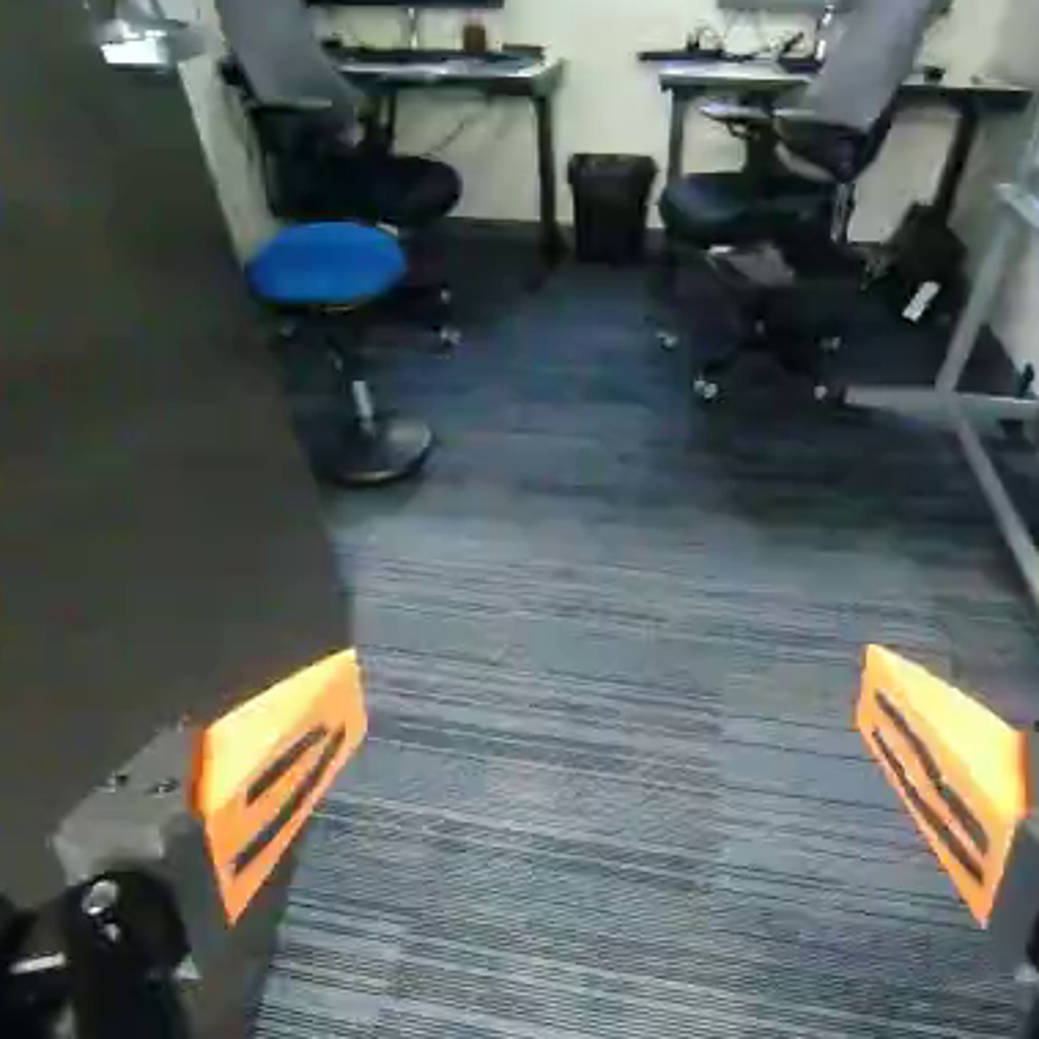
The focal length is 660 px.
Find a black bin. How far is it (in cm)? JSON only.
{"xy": [609, 182], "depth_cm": 273.6}
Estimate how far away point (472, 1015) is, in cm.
84.9
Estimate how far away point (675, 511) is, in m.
1.621
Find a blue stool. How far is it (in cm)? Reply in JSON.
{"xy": [322, 272], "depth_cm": 135.2}
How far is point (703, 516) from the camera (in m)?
1.614
